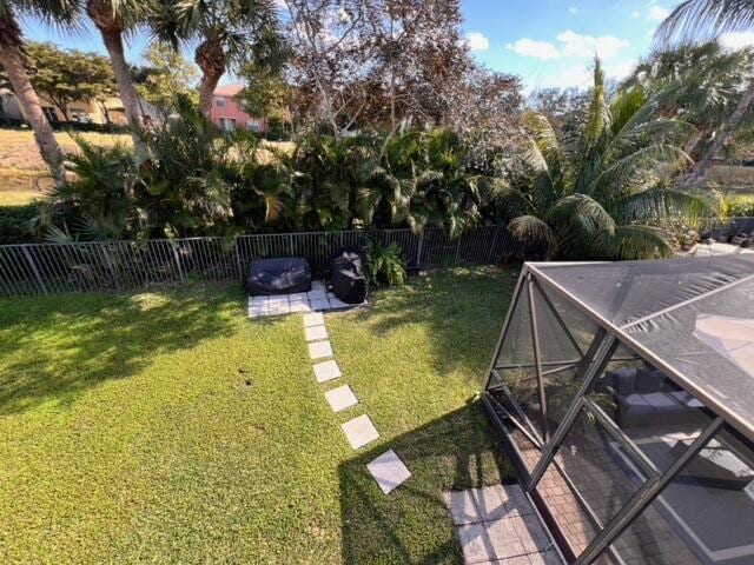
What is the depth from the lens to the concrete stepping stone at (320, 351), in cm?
496.9
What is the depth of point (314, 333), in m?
5.37
